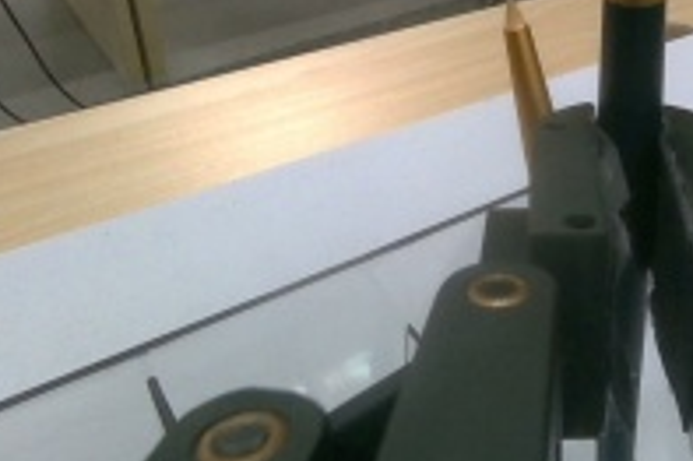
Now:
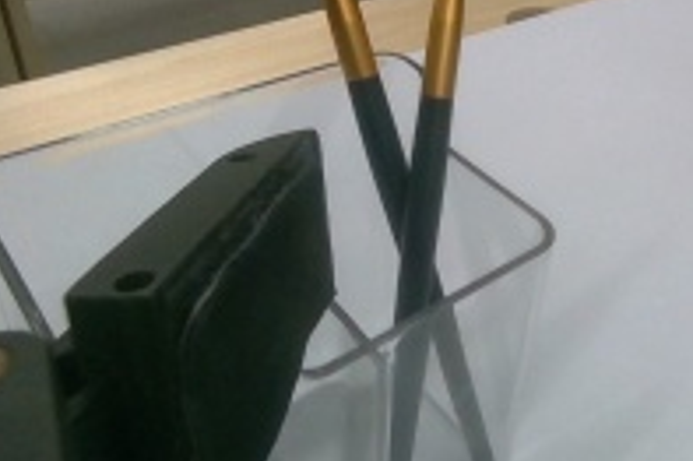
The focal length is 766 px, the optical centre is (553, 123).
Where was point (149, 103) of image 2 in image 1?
[285, 120]
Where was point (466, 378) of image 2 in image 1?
out of view
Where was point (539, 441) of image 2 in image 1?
out of view
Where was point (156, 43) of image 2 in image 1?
[261, 9]
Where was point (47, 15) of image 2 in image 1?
out of view
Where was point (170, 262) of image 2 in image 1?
on the gripper
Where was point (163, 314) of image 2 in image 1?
on the gripper
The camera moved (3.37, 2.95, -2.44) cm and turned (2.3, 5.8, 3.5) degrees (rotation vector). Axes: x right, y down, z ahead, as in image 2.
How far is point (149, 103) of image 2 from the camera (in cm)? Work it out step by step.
In image 1: (285, 120)
Lens distortion: small
Without the rotation = (285, 120) rotated by (-2.3, -5.8, -3.5) degrees = (195, 171)
Shift in y = 171 - 103 = 68 px
Pixels from centre = 171 - 123 = 48 px
Depth = (focal length × move down - pixels from centre × move ahead) / shift = (766 × 2.95 - 48 × (-2.44)) / 68 = (2259.7 - (-117.12)) / 68 = 2376.82 / 68 = 35.0 cm
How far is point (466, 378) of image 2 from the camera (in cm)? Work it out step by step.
In image 1: out of view, so can't triangulate
Depth by eye ≈ 15.0 cm
